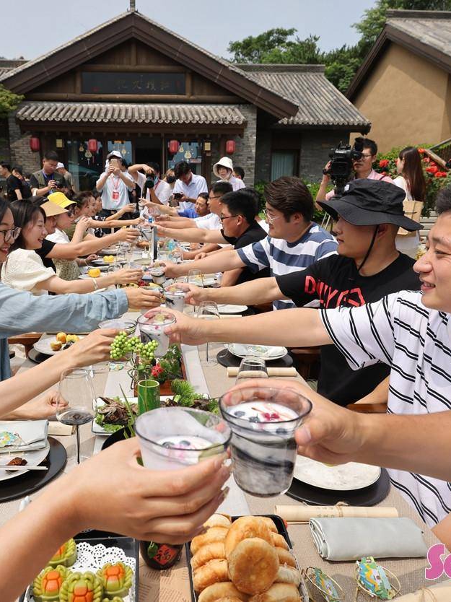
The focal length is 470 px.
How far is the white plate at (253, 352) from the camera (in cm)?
287.9
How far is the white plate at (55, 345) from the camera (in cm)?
307.6
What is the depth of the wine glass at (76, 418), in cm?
165.1
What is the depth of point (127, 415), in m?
1.929
